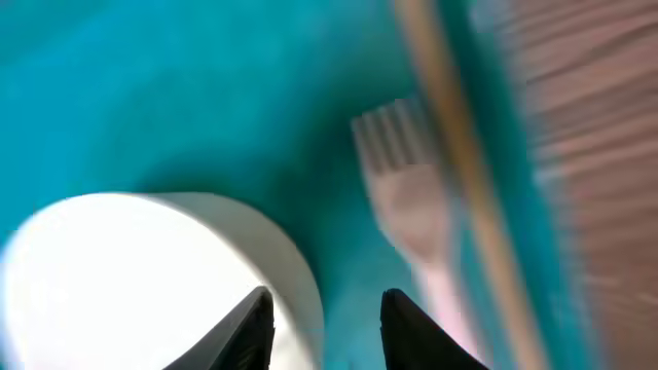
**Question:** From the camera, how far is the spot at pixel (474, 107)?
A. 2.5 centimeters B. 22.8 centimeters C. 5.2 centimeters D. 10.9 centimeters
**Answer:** D

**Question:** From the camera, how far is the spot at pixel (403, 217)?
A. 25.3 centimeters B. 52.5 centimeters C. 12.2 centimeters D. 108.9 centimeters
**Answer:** C

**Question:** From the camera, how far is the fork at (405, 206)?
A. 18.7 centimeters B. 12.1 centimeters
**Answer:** B

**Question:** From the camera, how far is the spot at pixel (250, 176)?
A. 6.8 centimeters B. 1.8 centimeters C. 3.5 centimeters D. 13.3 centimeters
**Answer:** D

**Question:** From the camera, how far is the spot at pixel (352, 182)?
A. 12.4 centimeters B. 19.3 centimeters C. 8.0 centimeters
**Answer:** A

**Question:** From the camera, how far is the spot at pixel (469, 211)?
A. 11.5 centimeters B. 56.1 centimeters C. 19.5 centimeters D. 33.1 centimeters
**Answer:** A

